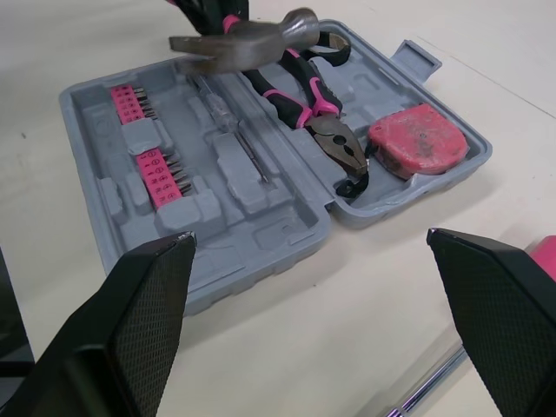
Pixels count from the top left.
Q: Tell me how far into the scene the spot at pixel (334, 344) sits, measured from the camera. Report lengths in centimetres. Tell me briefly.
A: About 16.8cm from the camera.
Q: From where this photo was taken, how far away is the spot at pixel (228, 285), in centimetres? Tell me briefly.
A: About 17.4cm from the camera.
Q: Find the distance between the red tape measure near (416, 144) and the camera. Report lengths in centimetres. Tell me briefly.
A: 22.6cm.
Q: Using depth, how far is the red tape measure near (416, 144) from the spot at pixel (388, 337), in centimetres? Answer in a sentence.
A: I'd say 12.6cm.
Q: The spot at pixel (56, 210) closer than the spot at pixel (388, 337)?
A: No
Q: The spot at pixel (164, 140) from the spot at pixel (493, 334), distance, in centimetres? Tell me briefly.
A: About 21.8cm apart.
